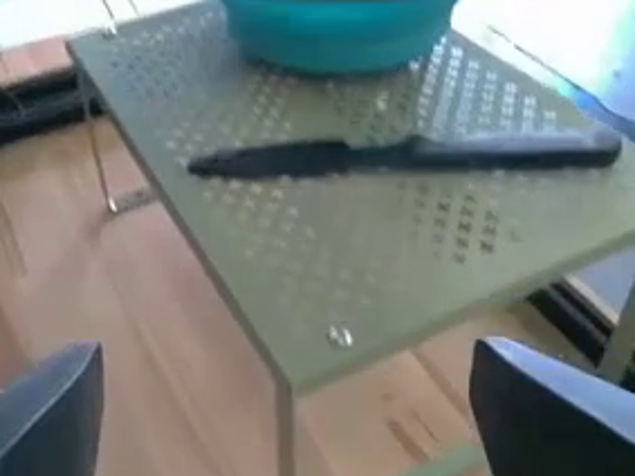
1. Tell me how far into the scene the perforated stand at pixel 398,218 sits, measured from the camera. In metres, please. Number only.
0.352
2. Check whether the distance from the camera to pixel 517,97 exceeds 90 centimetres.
no
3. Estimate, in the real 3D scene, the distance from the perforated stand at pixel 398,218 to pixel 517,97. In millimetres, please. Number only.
123
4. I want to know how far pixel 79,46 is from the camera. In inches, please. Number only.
18.4
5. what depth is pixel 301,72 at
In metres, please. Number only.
0.440
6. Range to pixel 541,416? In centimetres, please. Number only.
9.0
